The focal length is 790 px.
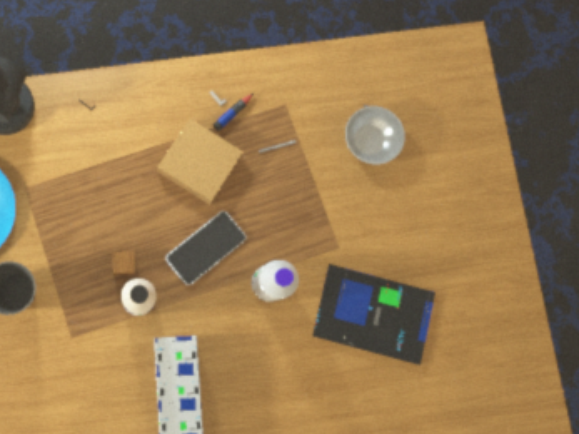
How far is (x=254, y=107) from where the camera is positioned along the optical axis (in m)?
1.497

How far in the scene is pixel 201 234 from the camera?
1.432m

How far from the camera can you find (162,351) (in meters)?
1.327

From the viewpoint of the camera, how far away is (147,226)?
1.423 metres

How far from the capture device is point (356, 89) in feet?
5.056

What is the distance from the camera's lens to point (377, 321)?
4.816ft

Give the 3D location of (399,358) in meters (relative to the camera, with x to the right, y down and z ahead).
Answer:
(0.191, 0.251, 1.465)

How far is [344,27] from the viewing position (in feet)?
7.530

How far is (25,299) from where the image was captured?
135.6 centimetres

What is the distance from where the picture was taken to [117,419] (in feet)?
4.464
